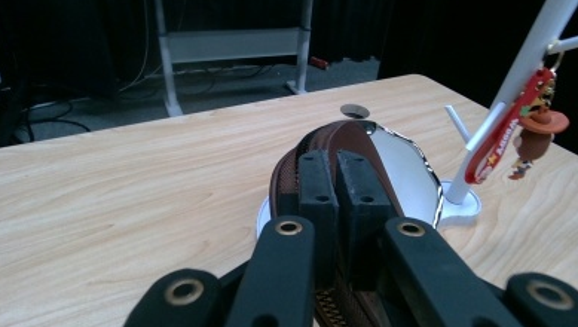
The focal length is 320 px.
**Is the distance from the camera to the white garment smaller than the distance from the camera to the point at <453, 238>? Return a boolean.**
White garment not found.

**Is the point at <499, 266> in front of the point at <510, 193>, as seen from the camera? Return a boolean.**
True

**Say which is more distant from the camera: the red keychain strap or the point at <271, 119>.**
The point at <271, 119>.

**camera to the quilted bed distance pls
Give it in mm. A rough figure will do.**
Not found.

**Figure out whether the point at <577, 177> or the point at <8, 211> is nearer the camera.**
The point at <8, 211>.

